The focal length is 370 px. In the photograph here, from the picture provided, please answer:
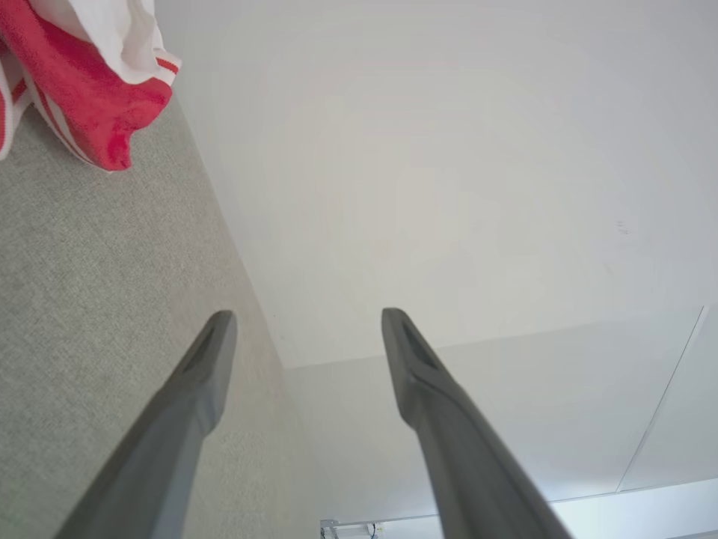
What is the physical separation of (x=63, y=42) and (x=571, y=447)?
1.333 metres

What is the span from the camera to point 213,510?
25.3 cm

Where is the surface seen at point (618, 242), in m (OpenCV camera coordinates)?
(0.456, -0.049, 0.698)

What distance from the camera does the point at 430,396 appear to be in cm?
7.5

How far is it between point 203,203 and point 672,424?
4.233 feet

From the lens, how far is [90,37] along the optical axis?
4.65 inches

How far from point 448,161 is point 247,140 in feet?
1.023

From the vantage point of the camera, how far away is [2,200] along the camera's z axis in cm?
13.1

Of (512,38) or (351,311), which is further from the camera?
(351,311)

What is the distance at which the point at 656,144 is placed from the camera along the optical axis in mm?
595

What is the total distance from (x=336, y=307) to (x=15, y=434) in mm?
640

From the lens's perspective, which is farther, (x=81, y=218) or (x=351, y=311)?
(x=351, y=311)

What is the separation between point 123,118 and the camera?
0.150 m

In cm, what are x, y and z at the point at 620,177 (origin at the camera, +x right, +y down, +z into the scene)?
(41.4, -14.8, 62.4)

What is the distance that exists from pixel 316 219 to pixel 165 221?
392mm

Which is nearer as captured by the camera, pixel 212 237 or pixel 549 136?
pixel 212 237

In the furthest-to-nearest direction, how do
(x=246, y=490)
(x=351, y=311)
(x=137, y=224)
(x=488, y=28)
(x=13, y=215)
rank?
1. (x=351, y=311)
2. (x=488, y=28)
3. (x=246, y=490)
4. (x=137, y=224)
5. (x=13, y=215)

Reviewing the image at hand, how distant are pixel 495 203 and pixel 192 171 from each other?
1.623 ft

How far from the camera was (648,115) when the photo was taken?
56.6 cm

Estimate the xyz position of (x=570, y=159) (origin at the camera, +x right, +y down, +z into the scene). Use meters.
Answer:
(0.325, -0.170, 0.601)

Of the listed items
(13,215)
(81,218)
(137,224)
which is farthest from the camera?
(137,224)

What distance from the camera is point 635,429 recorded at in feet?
3.448

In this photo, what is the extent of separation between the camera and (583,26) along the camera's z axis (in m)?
0.487
